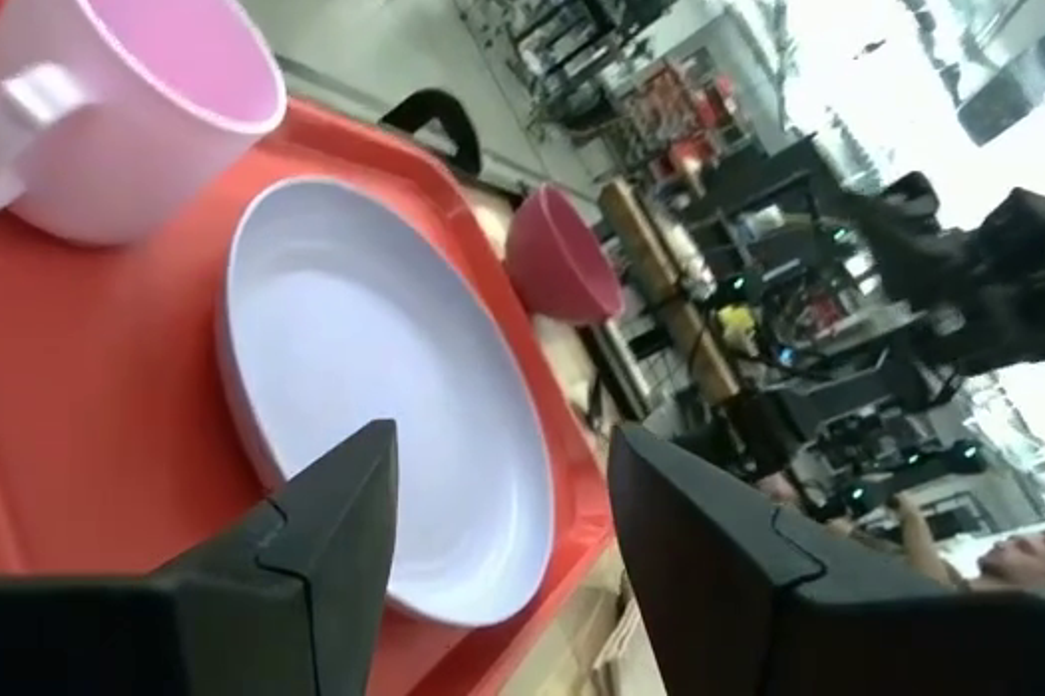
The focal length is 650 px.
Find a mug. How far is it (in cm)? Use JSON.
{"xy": [120, 96], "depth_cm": 19.7}
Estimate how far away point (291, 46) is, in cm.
267.4
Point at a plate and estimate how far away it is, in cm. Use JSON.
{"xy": [363, 341], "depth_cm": 38.5}
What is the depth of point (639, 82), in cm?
469.2
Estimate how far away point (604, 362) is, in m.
0.757
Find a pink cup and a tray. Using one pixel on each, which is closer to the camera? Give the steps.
Pink cup: at (558, 267), depth ≈ 58.5 cm
Tray: at (58, 331), depth ≈ 23.3 cm
Depths: 23.3 < 58.5
Closer to the camera: tray
